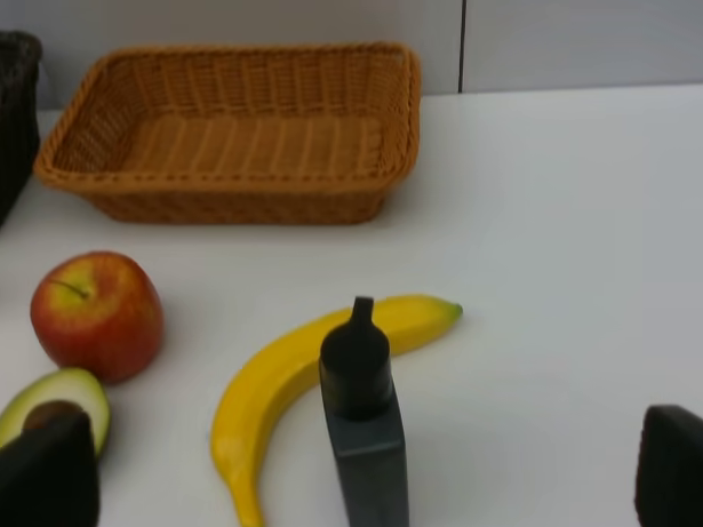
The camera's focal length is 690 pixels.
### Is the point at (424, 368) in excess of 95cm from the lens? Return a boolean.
False

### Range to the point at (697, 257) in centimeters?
53.0cm

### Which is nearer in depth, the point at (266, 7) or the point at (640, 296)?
The point at (640, 296)

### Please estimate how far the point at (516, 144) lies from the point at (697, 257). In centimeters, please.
18.6cm

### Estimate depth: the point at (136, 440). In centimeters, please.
44.4cm

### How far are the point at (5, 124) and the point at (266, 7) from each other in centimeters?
24.8cm

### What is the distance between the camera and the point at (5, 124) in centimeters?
57.2cm

